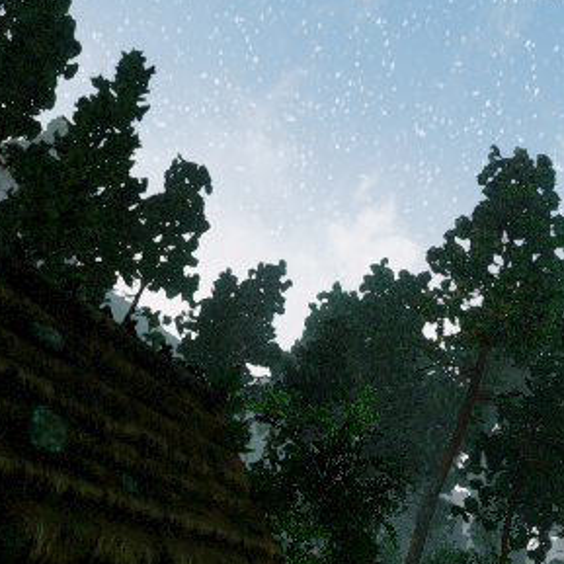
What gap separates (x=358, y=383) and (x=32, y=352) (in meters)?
68.8

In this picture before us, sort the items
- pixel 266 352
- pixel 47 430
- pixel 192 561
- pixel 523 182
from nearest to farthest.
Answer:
1. pixel 47 430
2. pixel 192 561
3. pixel 266 352
4. pixel 523 182

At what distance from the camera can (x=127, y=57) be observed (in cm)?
5645

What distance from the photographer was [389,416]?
2926 inches

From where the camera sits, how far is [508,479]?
6701 cm

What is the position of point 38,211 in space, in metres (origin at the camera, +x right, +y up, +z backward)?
(-19.77, 5.57, -49.72)

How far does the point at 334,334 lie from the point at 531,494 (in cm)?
2588

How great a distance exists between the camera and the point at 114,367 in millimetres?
14080

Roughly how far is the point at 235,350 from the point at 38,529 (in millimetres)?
66980

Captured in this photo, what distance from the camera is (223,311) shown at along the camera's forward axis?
228ft

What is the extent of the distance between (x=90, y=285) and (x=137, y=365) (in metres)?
45.0

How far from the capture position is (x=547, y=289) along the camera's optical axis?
67644 mm

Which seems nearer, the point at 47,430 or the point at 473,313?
the point at 47,430

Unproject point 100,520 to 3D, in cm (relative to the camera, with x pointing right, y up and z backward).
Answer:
(-313, -409, -1042)

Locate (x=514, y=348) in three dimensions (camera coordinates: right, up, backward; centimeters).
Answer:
(2421, -712, -6655)

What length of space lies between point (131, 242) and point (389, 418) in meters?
36.7

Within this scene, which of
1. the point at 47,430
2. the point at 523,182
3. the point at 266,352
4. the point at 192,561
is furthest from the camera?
the point at 523,182

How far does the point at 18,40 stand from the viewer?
48.5 meters

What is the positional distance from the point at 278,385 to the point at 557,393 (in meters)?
29.9

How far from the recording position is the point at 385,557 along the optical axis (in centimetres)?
7795

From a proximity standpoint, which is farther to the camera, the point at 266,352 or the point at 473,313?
the point at 266,352

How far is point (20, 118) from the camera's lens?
4650 cm

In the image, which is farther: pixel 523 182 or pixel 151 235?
pixel 523 182
